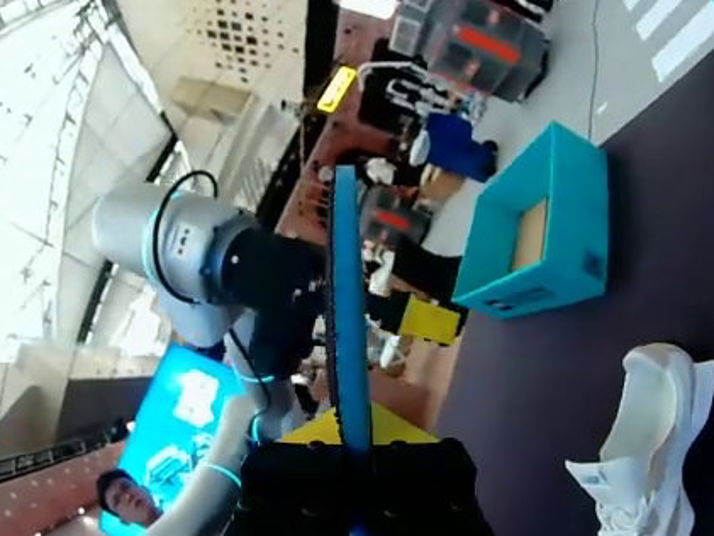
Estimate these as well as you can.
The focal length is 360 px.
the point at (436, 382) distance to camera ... 3.01 m.
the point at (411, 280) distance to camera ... 2.03 m.
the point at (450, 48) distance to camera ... 2.81 m.
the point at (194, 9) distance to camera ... 4.61 m.
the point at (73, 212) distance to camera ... 4.06 m.
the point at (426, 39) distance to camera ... 2.93 m.
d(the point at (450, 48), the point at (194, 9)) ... 4.86 m.
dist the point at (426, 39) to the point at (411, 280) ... 2.50 m.
